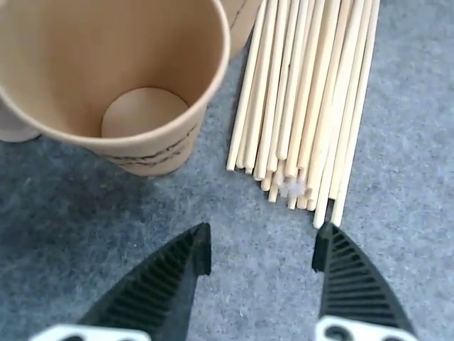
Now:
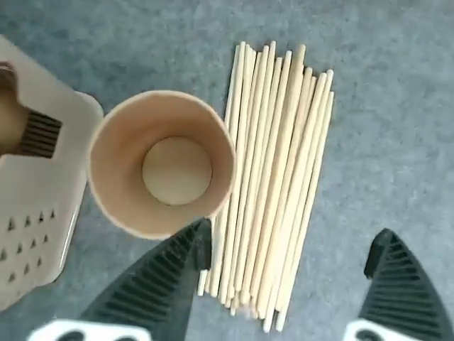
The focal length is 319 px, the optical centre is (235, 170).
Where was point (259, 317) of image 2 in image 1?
[307, 207]
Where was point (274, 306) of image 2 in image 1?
[327, 192]
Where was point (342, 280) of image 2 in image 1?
[412, 172]
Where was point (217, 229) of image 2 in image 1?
[254, 89]
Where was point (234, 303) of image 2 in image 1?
[276, 180]
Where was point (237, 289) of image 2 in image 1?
[282, 157]
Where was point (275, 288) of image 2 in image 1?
[329, 169]
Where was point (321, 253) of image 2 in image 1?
[383, 137]
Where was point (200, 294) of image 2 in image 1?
[230, 168]
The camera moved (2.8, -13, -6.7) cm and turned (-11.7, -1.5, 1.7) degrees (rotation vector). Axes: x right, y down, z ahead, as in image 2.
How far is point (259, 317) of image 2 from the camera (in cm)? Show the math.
Same point in image 1: (307, 207)
Lens distortion: small
With the camera's turn undone = (307, 207) rotated by (11.7, 1.5, -1.7) degrees = (316, 139)
Shift in y = 139 - 317 = -178 px
Pixels from centre = 139 - 170 = -31 px
Depth = (focal length * move down - pixels from centre * move ahead) / shift = (319 * (-13) - (-31) * (-6.7)) / (-178) = (-4147 - 207.7) / (-178) = -4354.7 / (-178) = 24.5 cm
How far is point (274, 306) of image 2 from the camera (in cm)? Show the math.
Same point in image 1: (327, 192)
Lens distortion: small
With the camera's turn undone = (327, 192) rotated by (11.7, 1.5, -1.7) degrees = (337, 124)
Shift in y = 124 - 306 = -182 px
Pixels from centre = 124 - 170 = -46 px
Depth = (focal length * move down - pixels from centre * move ahead) / shift = (319 * (-13) - (-46) * (-6.7)) / (-182) = (-4147 - 308.2) / (-182) = -4455.2 / (-182) = 24.5 cm
